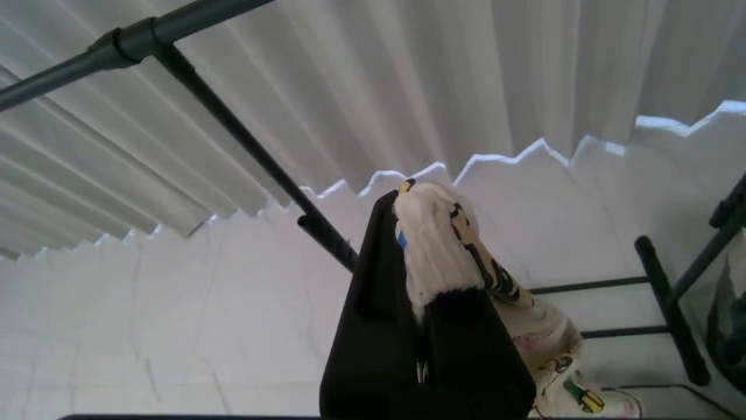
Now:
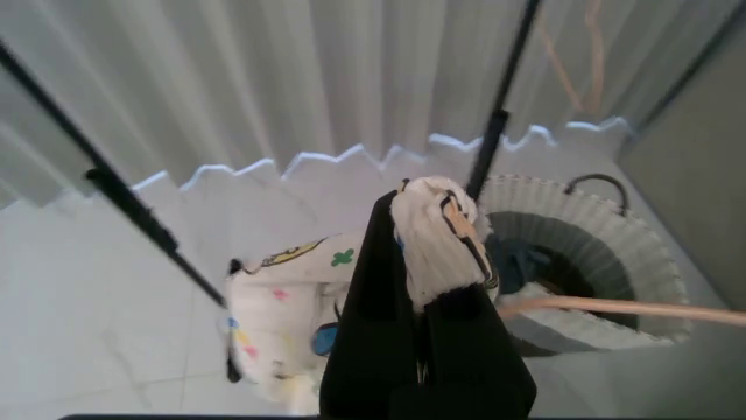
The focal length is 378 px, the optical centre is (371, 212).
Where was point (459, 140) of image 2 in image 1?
[679, 121]
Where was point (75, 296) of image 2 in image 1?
[281, 295]
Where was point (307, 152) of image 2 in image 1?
[480, 154]
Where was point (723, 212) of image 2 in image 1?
out of view
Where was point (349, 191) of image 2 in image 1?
[530, 194]
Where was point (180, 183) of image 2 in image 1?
[357, 190]
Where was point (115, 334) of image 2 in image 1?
[314, 332]
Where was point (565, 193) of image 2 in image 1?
out of view
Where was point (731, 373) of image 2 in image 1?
out of view
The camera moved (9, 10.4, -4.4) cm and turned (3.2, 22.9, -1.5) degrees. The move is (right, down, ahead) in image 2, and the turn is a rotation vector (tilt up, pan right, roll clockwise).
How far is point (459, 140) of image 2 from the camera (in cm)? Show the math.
In image 1: (679, 121)
Lens distortion: small
With the camera's turn undone = (679, 121) rotated by (-3.2, -22.9, 1.5) degrees = (481, 163)
Shift in y = 163 − 140 = 23 px
Pixels from centre = 163 − 212 = -49 px
Depth = (focal length × move down − pixels from centre × move ahead) ÷ shift = (378 × 10.4 − (-49) × (-4.4)) ÷ 23 = (3931.2 − 215.6) ÷ 23 = 3715.6 ÷ 23 = 161.5 cm
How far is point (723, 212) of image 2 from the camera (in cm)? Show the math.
In image 1: out of view, so can't triangulate
Depth ≈ 120.1 cm
